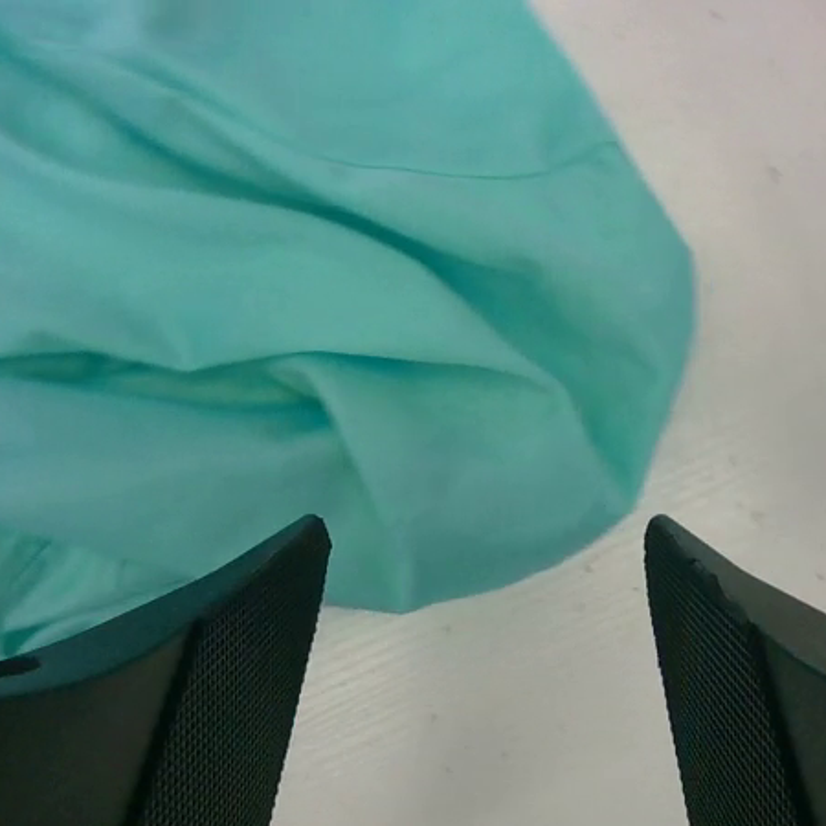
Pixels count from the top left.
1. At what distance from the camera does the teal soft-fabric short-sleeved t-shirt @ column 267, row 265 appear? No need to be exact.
25 centimeters
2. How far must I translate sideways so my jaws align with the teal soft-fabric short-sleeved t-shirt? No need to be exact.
8 centimeters left
